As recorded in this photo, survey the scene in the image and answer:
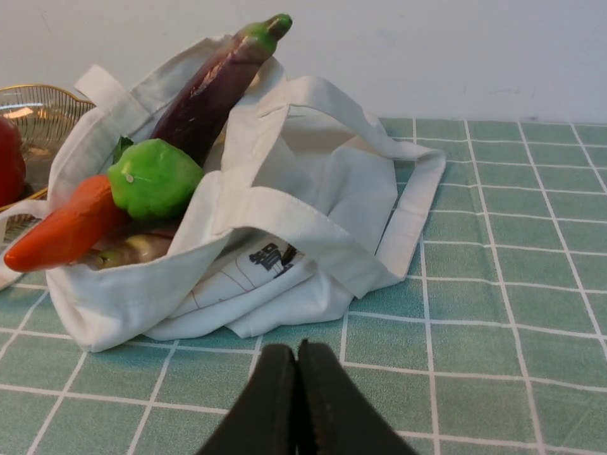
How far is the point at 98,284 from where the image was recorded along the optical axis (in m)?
0.297

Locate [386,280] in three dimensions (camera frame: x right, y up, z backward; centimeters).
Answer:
(5.2, -3.4, -36.5)

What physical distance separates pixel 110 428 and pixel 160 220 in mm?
127

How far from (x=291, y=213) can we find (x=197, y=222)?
61 mm

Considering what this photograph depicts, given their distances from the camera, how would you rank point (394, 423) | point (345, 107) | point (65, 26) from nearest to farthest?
point (394, 423)
point (345, 107)
point (65, 26)

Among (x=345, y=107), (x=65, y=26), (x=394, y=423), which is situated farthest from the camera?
(x=65, y=26)

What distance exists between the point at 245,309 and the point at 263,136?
10.8 cm

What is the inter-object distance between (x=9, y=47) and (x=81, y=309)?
0.398m

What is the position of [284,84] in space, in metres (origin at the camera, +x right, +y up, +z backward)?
(-0.013, 0.098, -0.393)

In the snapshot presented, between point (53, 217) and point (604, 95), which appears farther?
point (604, 95)

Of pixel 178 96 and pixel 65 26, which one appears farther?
pixel 65 26

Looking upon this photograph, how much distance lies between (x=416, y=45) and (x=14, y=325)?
428 mm

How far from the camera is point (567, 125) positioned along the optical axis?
59.0 cm

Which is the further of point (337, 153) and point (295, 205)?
point (337, 153)

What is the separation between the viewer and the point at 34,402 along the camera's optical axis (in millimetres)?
299

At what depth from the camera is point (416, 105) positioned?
1.962ft

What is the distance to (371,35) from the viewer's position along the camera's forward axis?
55.4cm

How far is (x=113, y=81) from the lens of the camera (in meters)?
0.436

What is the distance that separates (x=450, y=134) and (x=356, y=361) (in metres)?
0.312

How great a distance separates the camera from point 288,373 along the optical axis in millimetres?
102

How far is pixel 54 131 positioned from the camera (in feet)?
1.717

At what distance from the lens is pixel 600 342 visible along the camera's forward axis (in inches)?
13.90

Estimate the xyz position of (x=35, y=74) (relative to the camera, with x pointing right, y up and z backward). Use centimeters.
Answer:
(-28.6, 16.4, -59.9)
